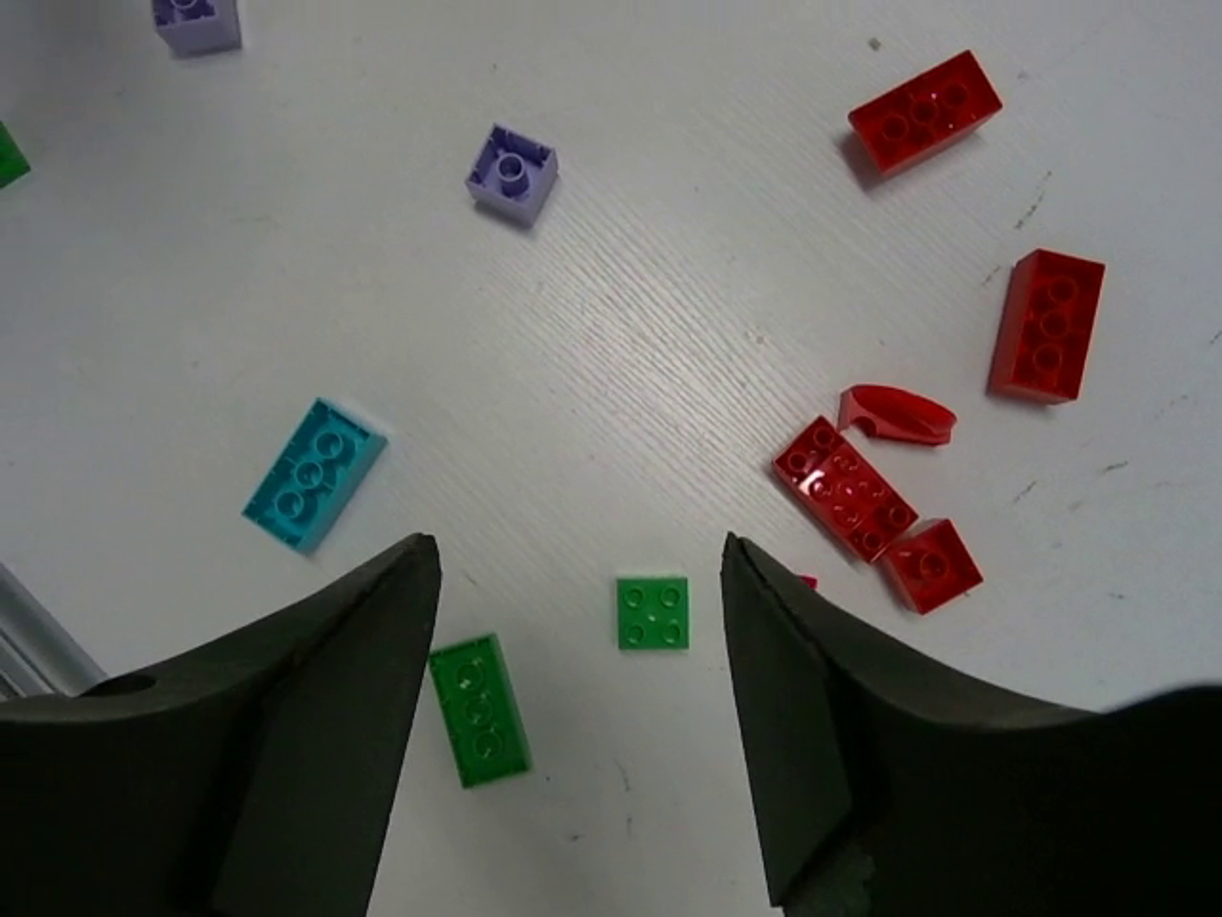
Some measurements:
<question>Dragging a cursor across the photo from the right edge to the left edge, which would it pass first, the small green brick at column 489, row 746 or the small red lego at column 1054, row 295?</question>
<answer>the small red lego</answer>
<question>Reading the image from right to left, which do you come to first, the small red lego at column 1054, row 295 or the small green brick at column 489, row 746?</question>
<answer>the small red lego</answer>
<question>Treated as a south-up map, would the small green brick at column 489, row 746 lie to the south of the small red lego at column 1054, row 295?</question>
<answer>no</answer>
